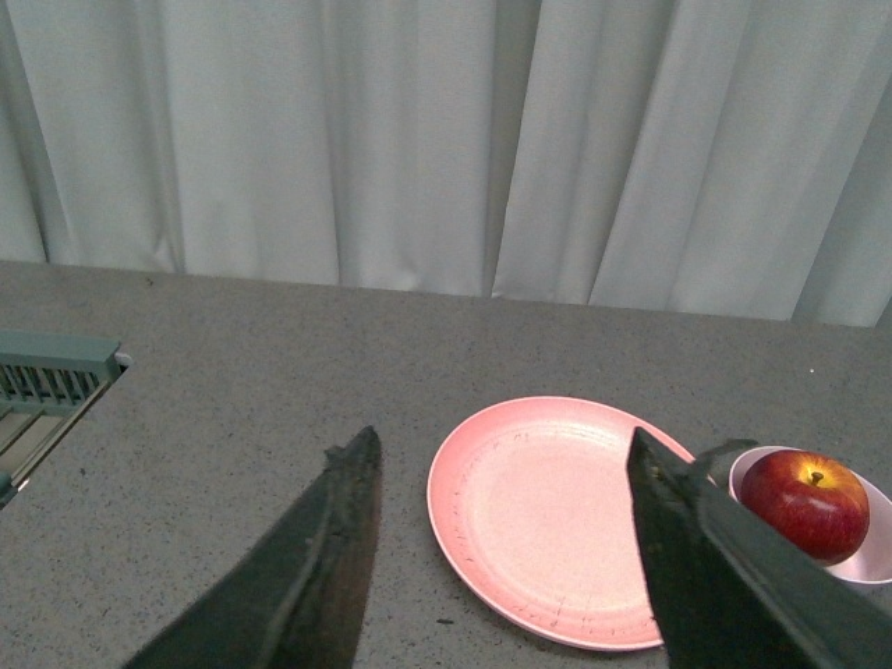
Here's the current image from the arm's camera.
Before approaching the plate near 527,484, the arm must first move 0.057 meters right and 0.258 meters down.
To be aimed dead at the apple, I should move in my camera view down.
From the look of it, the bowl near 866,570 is 0.392 meters from the camera.
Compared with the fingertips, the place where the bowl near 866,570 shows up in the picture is lower.
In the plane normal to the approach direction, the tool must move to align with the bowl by 0.289 meters right and 0.269 meters down.
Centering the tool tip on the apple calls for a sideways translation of 0.236 meters right.
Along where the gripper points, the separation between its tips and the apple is 0.197 meters.
